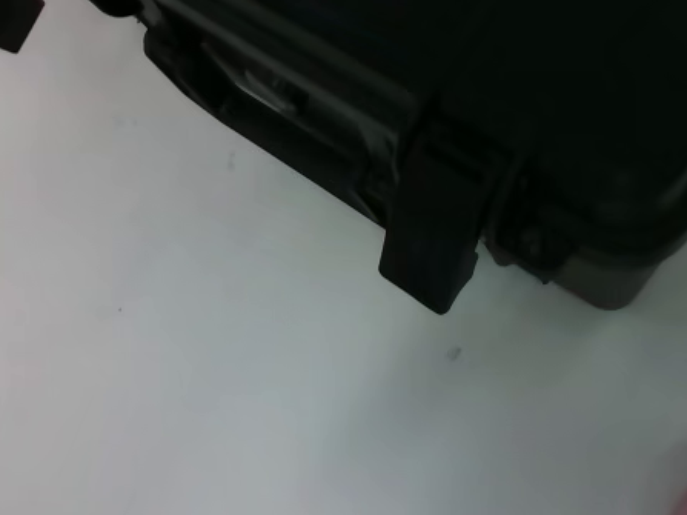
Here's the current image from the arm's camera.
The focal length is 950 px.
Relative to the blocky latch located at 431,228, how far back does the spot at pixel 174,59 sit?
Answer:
It's 7.5cm deeper.
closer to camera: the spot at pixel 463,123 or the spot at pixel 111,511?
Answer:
The spot at pixel 463,123.
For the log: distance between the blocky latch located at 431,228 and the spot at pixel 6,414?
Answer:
Estimated: 21.1cm.
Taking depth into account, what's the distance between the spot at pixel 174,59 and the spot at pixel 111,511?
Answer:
About 16.7cm apart.
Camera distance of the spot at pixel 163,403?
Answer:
About 35.5cm.
